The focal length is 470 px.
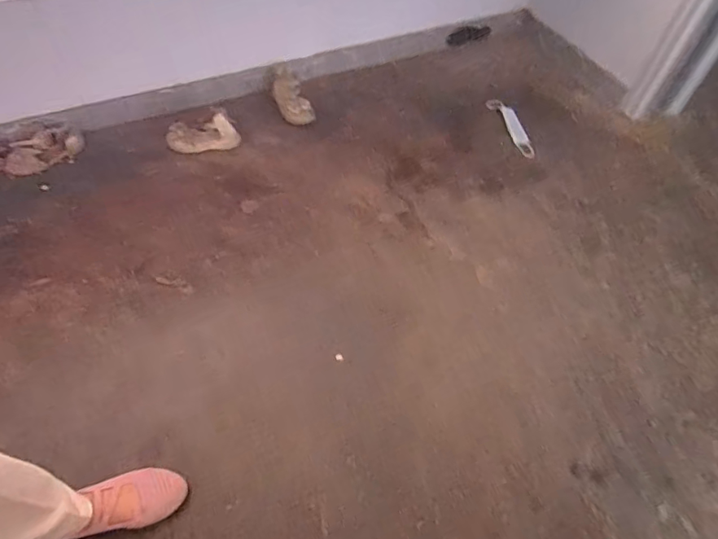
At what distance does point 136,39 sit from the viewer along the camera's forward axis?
46.90 inches

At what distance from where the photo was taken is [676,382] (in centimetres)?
97.4

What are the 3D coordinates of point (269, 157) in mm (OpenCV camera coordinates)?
(-251, -312, 1320)

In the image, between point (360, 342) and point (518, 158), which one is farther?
point (518, 158)

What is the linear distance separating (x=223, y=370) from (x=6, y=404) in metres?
0.404

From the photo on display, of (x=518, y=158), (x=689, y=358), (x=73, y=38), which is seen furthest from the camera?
(x=518, y=158)

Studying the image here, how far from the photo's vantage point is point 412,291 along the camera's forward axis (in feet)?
3.518

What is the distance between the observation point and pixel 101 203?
47.72 inches

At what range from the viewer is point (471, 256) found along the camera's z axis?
1.143m

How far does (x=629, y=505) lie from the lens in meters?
0.864

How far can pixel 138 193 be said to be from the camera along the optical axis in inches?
48.80

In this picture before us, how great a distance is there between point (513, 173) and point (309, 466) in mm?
942

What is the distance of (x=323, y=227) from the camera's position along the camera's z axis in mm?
1185

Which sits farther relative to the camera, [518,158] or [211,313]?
[518,158]

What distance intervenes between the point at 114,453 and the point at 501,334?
806 mm

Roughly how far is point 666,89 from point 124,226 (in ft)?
5.139

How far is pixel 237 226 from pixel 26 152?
0.593m

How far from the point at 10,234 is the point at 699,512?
1.579 metres

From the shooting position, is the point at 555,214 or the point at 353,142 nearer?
the point at 555,214

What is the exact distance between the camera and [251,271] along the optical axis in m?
1.119

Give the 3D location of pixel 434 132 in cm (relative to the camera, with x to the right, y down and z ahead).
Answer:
(22.5, -41.1, 141.6)

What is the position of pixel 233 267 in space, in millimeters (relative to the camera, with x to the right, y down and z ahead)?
(-299, -5, 1123)

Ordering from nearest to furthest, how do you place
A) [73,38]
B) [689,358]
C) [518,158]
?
[689,358], [73,38], [518,158]
